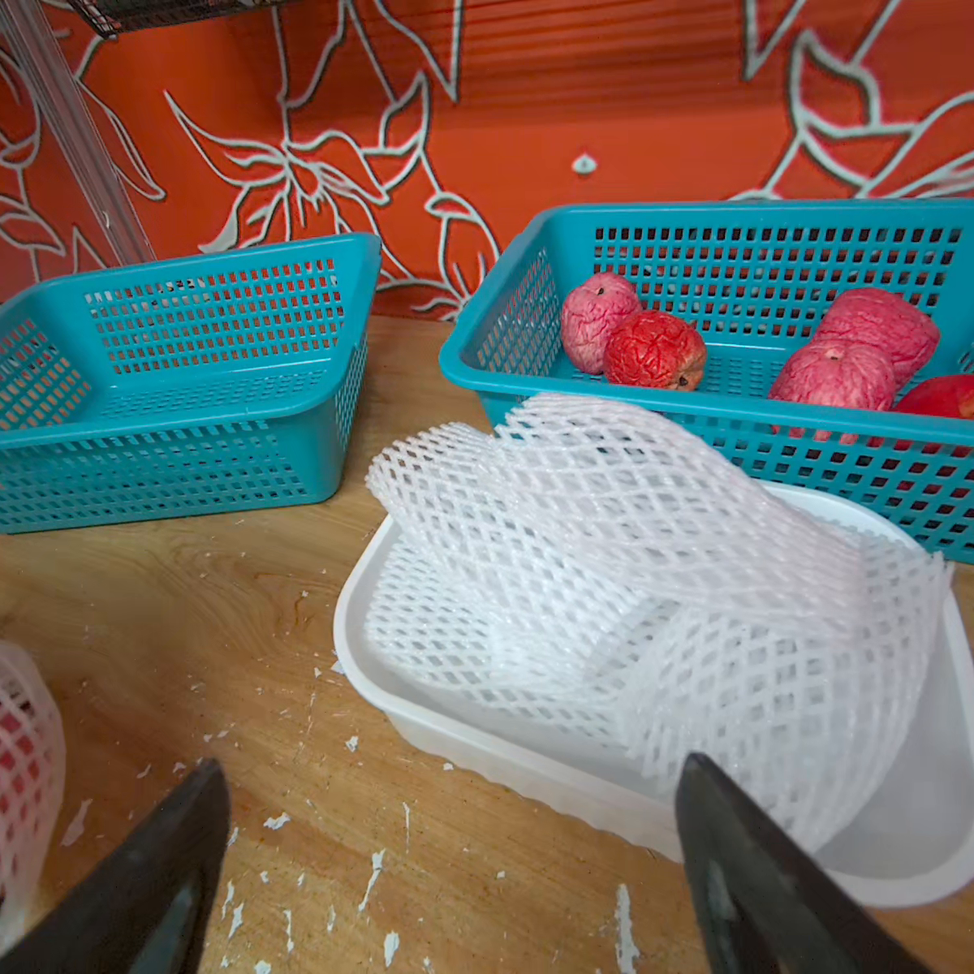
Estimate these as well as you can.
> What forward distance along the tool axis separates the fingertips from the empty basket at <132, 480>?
about 0.273 meters
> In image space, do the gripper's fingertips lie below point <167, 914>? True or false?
false
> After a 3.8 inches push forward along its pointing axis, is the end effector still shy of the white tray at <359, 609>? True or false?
true
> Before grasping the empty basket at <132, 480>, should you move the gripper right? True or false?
false
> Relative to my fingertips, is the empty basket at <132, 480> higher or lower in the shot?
higher
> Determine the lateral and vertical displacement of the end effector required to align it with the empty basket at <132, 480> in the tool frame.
0.227 meters left and 0.084 meters down
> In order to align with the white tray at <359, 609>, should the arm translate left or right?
left
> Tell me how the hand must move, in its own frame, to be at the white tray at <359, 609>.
0.047 meters left, 0.080 meters down and 0.141 meters forward
